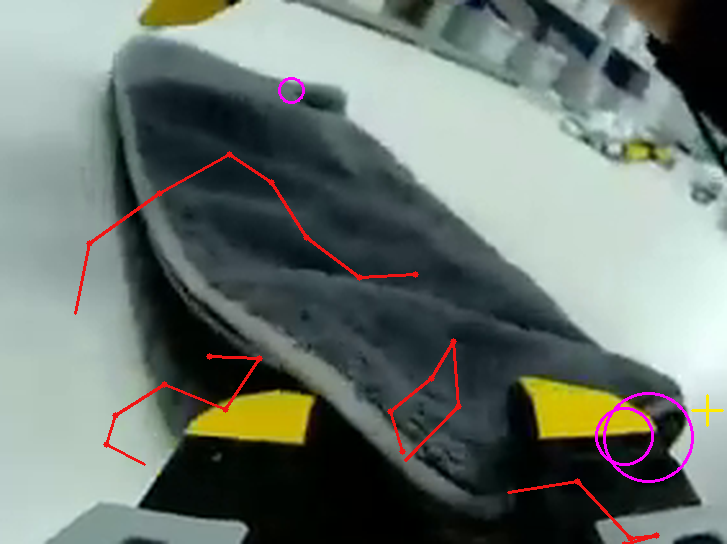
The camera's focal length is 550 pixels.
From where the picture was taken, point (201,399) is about 6.0 in away.
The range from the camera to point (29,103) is 9.2 in.
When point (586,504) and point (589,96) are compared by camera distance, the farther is point (589,96).
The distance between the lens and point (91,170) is 8.6 in.
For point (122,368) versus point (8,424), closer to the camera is point (8,424).
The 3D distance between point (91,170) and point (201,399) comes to 4.9 in.
